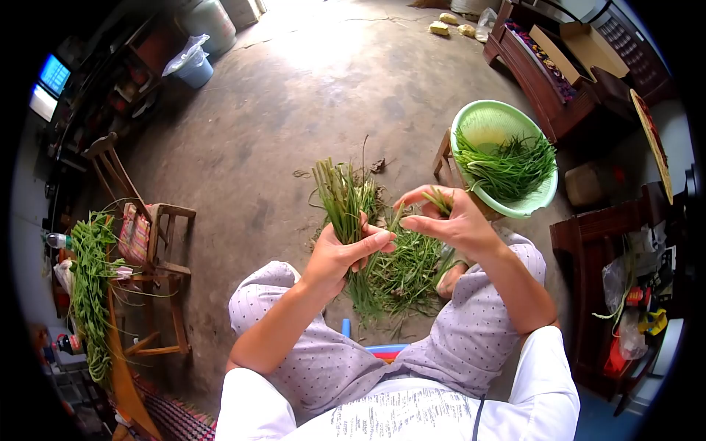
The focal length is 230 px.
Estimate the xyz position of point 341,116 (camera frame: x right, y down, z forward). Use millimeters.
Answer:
(-65, -466, 934)

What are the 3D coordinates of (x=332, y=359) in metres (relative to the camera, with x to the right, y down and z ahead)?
(-0.049, 0.288, 0.407)

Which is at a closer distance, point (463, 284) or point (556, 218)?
point (463, 284)

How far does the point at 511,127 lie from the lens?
1.671 ft

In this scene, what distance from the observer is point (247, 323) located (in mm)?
339

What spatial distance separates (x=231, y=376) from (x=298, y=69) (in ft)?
4.41

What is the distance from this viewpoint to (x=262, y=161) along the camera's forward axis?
3.111 ft

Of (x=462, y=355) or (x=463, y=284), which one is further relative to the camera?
(x=463, y=284)

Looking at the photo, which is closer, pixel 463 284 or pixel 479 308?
pixel 479 308

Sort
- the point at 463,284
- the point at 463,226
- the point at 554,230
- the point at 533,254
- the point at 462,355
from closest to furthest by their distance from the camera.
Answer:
the point at 463,226 < the point at 533,254 < the point at 462,355 < the point at 463,284 < the point at 554,230

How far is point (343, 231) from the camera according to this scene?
27.6 cm

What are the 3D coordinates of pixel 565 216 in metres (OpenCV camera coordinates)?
(1.091, -0.021, 0.795)

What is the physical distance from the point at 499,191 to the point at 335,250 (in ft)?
1.55

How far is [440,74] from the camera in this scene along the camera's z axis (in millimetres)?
953

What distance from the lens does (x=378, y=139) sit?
0.90 m

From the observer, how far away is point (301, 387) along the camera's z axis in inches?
13.74

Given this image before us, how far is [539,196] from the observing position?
17.55 inches

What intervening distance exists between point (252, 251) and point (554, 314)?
0.97 metres

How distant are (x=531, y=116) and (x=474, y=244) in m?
1.17

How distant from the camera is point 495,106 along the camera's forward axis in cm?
47.8

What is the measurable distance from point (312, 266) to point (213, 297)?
899 millimetres

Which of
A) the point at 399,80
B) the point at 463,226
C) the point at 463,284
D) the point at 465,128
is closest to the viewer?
the point at 463,226

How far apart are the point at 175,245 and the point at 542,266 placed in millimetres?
1463
